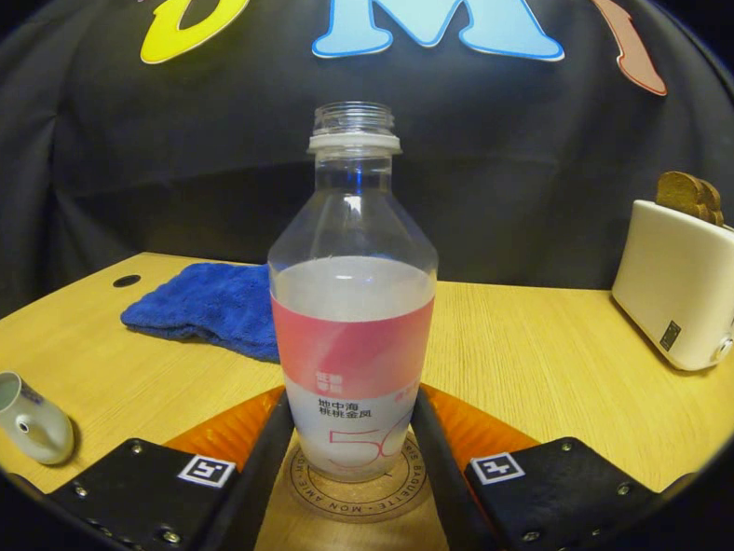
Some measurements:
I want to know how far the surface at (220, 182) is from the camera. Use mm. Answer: About 436 millimeters
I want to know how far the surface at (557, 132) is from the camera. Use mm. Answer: About 292 millimeters
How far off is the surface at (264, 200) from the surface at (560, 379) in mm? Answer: About 471 millimeters
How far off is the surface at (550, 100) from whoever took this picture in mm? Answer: About 273 millimeters
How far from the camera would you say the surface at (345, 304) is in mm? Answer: About 77 millimeters
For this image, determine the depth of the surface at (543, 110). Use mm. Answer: About 283 millimeters
